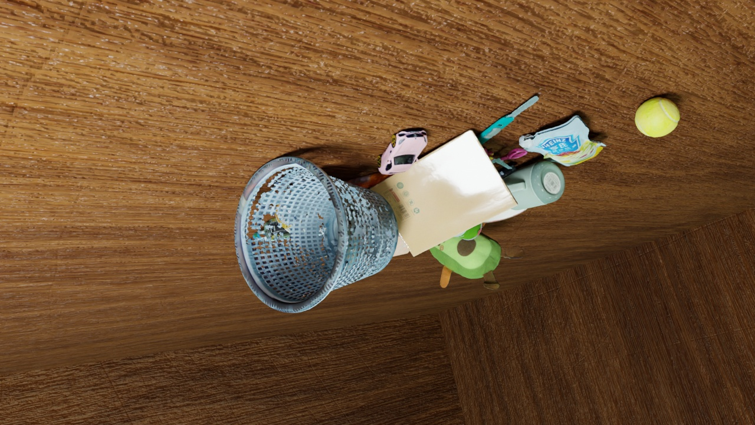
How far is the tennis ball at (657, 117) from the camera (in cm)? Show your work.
Edges: (634, 117), (680, 117)
Real size: about 7.6 cm
Size in pixels = 680 - 634 = 46 px
Focal length: about 540 px
Depth = focal length * real size / size in pixels = 540 * 7.6 / 46 = 89.2 cm
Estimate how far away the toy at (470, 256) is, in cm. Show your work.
Edges: (430, 251), (522, 252)
Real size: about 23.0 cm
Size in pixels = sqrt((522 - 430)^2 + (252 - 251)^2) = 92 px
Depth = focal length * real size / size in pixels = 540 * 23.0 / 92 = 135.0 cm
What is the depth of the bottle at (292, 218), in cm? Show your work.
Edges: (275, 217), (306, 217)
Real size: about 5.6 cm
Size in pixels = 306 - 275 = 31 px
Depth = focal length * real size / size in pixels = 540 * 5.6 / 31 = 97.5 cm
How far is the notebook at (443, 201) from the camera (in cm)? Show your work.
Edges: (395, 253), (511, 194)
Real size: about 21.9 cm
Size in pixels = sqrt((511 - 395)^2 + (253 - 194)^2) = 130 px
Depth = focal length * real size / size in pixels = 540 * 21.9 / 130 = 91.0 cm
